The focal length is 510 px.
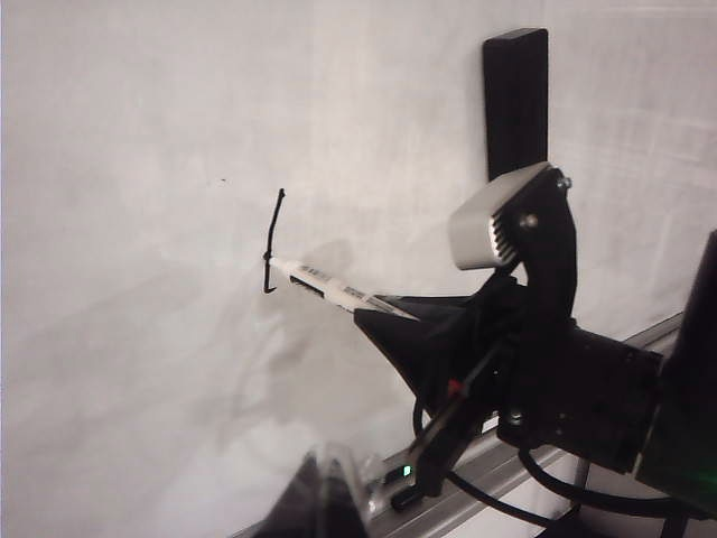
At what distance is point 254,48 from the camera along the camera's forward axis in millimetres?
294

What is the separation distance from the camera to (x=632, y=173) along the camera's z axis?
24.23 inches

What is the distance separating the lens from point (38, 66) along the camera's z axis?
236 millimetres

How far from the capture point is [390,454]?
51.1cm

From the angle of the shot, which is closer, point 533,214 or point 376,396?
point 533,214

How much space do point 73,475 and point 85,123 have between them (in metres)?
0.21

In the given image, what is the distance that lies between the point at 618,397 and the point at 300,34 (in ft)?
0.86

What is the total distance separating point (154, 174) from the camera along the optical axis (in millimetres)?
283

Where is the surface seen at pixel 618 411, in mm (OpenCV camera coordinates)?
(103, 58, 210)

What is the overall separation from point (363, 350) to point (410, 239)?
0.10 m

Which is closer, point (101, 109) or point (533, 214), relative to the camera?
point (533, 214)

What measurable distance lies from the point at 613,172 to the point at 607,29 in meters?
0.16

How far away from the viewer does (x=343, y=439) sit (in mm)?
459

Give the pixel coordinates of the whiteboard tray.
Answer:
(469, 499)

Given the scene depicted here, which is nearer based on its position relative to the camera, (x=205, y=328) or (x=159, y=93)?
(x=159, y=93)

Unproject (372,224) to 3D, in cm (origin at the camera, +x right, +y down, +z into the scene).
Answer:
(0.3, -3.5, 39.3)

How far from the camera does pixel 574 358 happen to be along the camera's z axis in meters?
0.22

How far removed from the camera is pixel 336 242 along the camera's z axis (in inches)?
14.83
